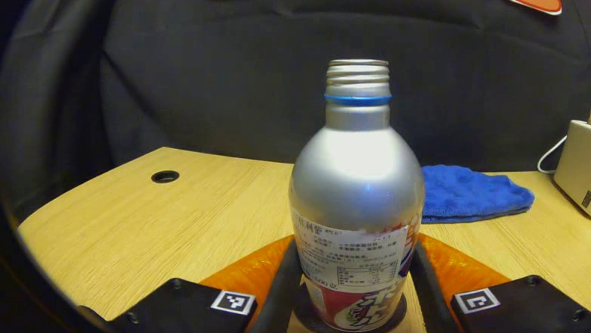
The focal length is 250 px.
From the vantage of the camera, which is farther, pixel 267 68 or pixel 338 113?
pixel 267 68

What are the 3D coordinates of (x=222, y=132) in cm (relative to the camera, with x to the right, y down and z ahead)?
(-14.2, -6.9, 44.0)

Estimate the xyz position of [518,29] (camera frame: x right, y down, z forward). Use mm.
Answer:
(345, -238, 189)

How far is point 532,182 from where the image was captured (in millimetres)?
293

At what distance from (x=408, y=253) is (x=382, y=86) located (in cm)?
7.9

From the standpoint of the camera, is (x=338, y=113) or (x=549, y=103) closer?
(x=338, y=113)

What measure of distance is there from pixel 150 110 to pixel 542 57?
79.8cm

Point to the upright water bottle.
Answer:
(357,195)

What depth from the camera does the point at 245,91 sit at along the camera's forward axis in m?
0.380

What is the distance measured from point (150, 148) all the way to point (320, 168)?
57.8 centimetres

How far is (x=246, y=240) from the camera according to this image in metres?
0.255

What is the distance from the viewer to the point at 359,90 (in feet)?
0.241

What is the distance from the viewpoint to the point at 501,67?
0.239 meters

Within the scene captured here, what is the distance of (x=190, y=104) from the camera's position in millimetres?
423

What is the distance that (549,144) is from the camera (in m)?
0.280

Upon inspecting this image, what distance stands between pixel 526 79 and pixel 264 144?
1.622 ft

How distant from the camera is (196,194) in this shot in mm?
341

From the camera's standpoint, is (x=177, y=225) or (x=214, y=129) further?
(x=214, y=129)
